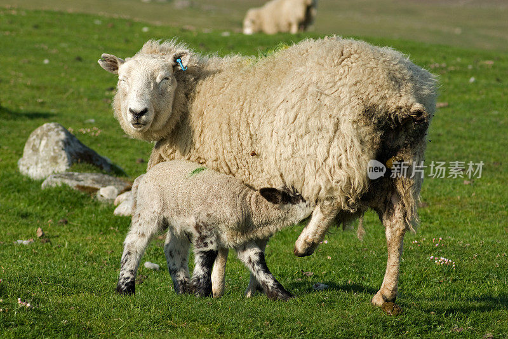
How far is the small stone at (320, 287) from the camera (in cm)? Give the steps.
Endpoints: (312, 286), (328, 286)
Actual size ≈ 20.0 cm
Size in the image = 328 − 312 = 16 px
Focal length ≈ 1150 px
Depth = focal length × actual size / size in the image = 1150 × 20.0 / 16 = 1437.5 cm
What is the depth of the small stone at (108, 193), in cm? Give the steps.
Endpoints: (96, 193), (118, 192)
Actual size ≈ 41.7 cm
Size in the image = √((118 − 96)² + (193 − 192)²) = 22 px
Depth = focal length × actual size / size in the image = 1150 × 41.7 / 22 = 2179.8 cm
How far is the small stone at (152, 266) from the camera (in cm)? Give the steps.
Endpoints: (143, 264), (160, 267)
Actual size ≈ 23.6 cm
Size in the image = √((160 − 143)² + (267 − 264)²) = 17 px
Depth = focal length × actual size / size in the image = 1150 × 23.6 / 17 = 1596.5 cm
